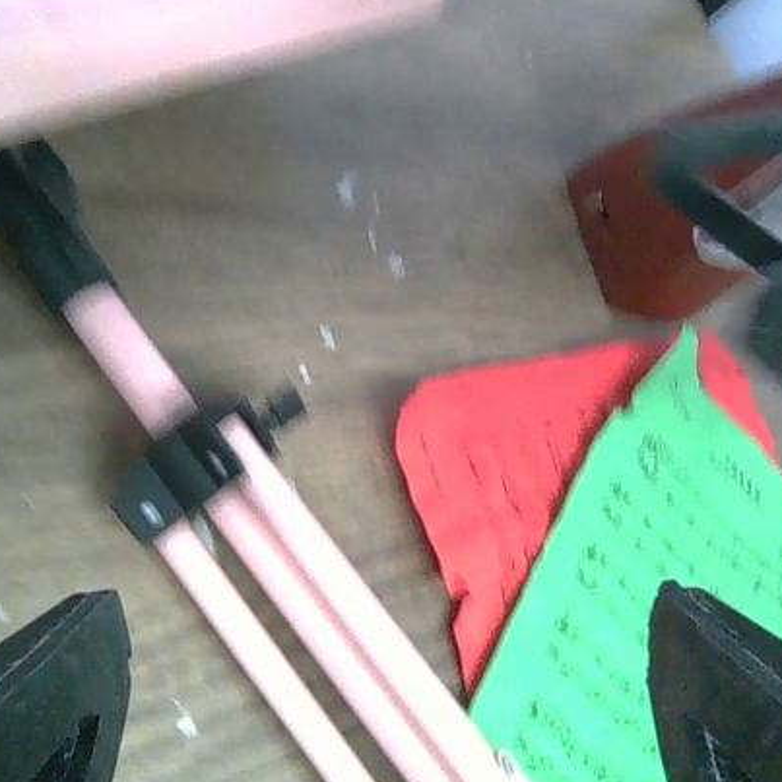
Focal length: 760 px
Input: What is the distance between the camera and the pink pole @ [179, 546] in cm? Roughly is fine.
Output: 26
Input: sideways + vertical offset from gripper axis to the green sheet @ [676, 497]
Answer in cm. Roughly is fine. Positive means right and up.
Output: (16, -18)
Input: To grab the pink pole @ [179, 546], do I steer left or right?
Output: left
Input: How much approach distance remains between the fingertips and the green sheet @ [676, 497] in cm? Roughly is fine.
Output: 28
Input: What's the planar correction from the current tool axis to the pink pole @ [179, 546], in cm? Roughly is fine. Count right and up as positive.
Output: (-7, -9)
